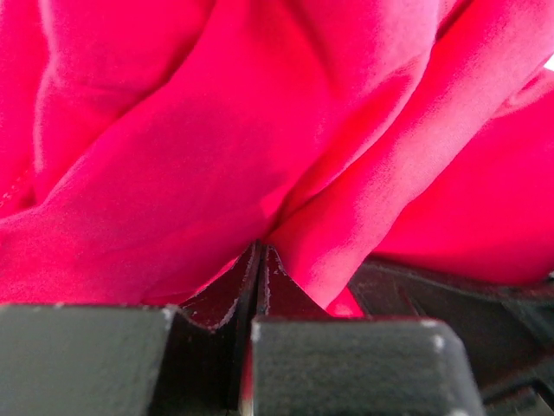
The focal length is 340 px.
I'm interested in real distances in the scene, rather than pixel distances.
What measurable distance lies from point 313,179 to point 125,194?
6.7 centimetres

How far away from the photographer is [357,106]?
11.8 cm

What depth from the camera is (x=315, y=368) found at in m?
0.03

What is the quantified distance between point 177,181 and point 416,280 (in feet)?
0.37

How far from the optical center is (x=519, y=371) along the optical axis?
0.377 ft

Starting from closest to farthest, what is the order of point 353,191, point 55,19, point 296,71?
1. point 55,19
2. point 296,71
3. point 353,191

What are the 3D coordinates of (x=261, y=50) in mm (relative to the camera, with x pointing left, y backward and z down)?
(4, -104, -49)

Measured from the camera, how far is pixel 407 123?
123mm

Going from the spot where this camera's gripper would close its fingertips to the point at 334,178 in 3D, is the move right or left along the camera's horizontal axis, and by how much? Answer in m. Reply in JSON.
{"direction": "right", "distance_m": 0.028}

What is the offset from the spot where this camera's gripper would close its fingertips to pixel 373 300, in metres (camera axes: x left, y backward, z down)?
(-0.055, -0.020, 0.027)

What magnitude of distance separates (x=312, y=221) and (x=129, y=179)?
0.223ft

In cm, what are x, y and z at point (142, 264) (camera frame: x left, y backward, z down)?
(4.6, -11.8, 1.9)

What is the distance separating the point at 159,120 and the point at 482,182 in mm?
126

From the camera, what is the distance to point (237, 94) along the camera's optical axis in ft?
0.35

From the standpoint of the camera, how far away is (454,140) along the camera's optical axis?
127 millimetres

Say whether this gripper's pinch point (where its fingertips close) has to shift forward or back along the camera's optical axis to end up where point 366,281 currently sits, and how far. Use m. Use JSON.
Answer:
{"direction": "forward", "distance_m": 0.023}

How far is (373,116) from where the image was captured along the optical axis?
0.12 metres

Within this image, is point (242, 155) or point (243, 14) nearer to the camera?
point (243, 14)

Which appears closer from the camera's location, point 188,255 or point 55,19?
point 55,19

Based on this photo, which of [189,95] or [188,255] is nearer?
[189,95]

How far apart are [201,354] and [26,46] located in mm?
96

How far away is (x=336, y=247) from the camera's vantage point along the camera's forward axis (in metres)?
0.13

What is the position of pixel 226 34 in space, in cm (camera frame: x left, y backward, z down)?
(1.4, -9.7, -5.1)

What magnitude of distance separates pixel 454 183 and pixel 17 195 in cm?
16.0

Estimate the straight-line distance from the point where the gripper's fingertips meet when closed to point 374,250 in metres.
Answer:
0.06

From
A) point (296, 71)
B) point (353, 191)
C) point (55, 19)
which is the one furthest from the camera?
point (353, 191)

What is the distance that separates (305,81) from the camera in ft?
0.36
